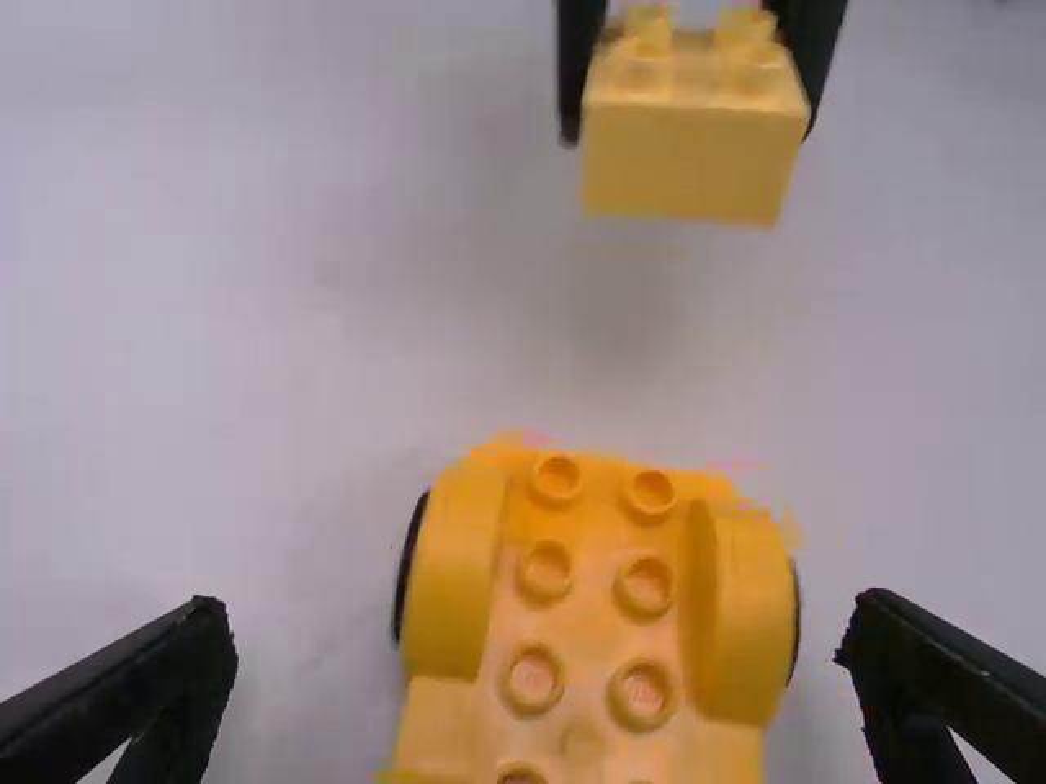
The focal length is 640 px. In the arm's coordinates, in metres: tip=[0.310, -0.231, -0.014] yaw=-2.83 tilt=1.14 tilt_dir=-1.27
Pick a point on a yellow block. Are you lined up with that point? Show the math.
Yellow block: pixel (695, 121)
Going straight down, the gripper lands at: (539, 633)
Gap right in the picture ~ 0.021 m
Gap up in the picture ~ 0.056 m
Picture right, in the arm's axes = (cos(yaw), sin(yaw)) = (cos(-2.83), sin(-2.83)) = (-0.952, -0.307)
Picture up, in the arm's axes = (-sin(yaw), cos(yaw)) = (0.307, -0.952)
Move = gap right * picture right + gap up * picture up = 0.021 * (-0.952, -0.307) + 0.056 * (0.307, -0.952) = (-0.003, -0.060) m
Goal = tip + move = (0.310, -0.231) + (-0.003, -0.060) = (0.307, -0.291) m
Length of the move = sqrt((-0.003)**2 + (-0.060)**2) = 0.060 m
Lined up (within 0.02 m)? 0.060 >= 0.02, so no
